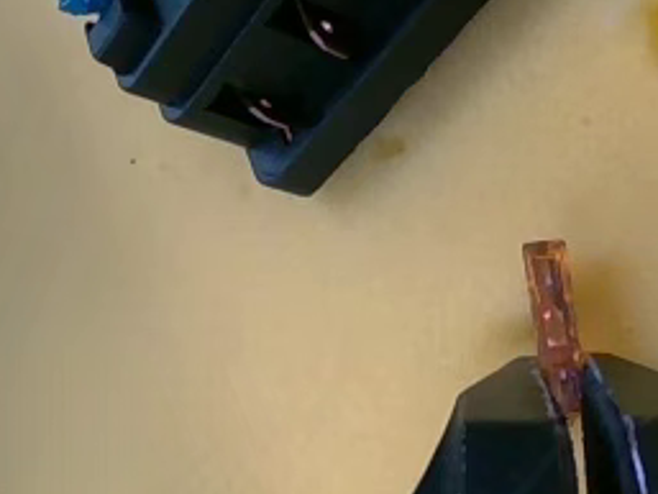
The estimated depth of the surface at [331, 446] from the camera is 13.5cm.
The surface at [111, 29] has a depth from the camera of 12.4cm.
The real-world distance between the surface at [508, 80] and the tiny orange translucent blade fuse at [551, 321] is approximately 3.2cm.
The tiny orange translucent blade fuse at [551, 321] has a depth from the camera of 10.3cm.
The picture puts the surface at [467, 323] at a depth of 12.0cm.
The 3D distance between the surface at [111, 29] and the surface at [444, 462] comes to 7.2cm.
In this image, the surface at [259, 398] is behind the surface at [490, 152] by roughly 2.8cm.
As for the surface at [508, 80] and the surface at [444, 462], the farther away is the surface at [508, 80].
